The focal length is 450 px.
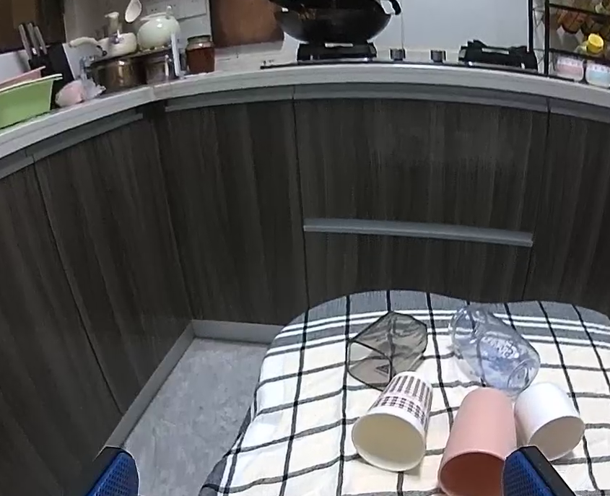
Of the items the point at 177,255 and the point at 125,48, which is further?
the point at 125,48

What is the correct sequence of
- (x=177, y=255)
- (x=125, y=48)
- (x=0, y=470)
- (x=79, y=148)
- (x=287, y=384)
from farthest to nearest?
(x=125, y=48) > (x=177, y=255) > (x=79, y=148) > (x=0, y=470) > (x=287, y=384)

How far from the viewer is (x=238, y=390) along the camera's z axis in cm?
123.3

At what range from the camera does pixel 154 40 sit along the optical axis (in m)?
1.427

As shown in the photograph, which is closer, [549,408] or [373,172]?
[549,408]

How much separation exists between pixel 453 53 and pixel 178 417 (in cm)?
146.9

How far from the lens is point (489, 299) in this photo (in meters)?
1.129

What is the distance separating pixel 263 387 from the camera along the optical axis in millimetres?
528

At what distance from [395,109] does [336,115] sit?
0.455 feet

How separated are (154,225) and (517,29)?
4.410 ft

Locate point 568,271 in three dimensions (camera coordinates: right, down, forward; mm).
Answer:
(698, 36, 1032)

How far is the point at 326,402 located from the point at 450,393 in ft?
0.496

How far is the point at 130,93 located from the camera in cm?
99.0

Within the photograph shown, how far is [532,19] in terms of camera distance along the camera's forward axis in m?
1.232

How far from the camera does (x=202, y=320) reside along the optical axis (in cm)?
140.9

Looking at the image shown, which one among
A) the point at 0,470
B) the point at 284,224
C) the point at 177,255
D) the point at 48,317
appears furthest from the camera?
the point at 177,255

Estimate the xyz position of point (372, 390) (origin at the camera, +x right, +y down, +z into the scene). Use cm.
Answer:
(8.2, 17.0, 50.9)

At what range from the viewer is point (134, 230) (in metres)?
1.083

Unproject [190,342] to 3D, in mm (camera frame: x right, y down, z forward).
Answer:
(-383, 307, 1420)

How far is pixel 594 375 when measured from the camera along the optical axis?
1.594 ft

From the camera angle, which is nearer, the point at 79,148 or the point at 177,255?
the point at 79,148

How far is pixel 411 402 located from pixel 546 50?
1.206 metres

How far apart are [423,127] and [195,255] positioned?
73.9cm
